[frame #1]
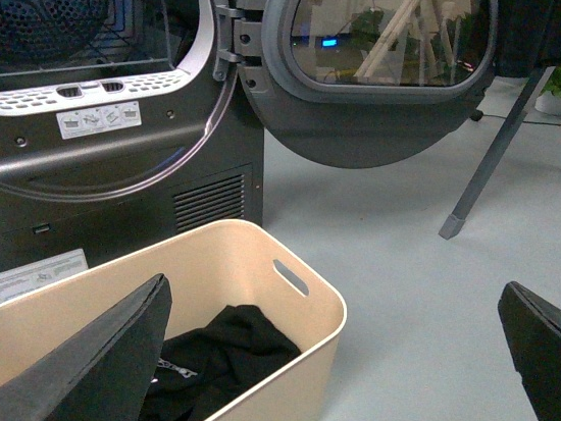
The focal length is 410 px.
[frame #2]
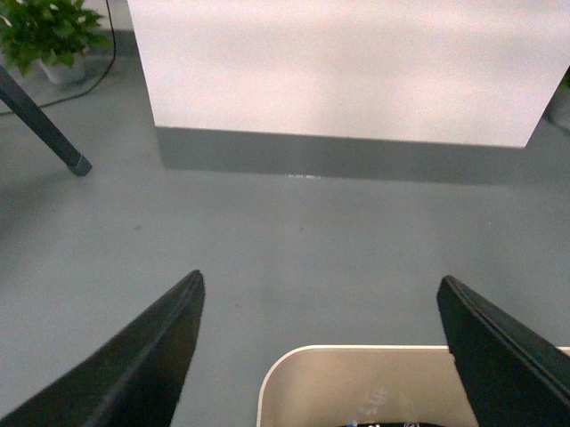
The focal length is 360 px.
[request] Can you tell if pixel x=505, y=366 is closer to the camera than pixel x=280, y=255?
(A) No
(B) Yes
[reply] B
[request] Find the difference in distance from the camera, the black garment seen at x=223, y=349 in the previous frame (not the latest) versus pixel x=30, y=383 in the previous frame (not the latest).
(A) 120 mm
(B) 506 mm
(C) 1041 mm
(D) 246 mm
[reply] B
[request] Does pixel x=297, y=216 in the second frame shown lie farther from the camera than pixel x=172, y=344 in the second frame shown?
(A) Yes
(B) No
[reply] A
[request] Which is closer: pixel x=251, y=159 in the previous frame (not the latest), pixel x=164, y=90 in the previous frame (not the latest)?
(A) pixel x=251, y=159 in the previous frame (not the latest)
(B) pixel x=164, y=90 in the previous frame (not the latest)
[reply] B
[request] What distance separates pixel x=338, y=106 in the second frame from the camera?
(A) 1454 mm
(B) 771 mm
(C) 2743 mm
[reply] B
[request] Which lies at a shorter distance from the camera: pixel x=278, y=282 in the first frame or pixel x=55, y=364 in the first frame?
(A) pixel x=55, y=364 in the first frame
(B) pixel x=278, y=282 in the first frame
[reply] A
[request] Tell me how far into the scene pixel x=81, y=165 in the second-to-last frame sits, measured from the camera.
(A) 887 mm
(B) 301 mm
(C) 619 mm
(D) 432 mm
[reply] C
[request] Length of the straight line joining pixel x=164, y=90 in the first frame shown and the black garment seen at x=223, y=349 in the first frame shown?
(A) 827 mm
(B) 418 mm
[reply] B
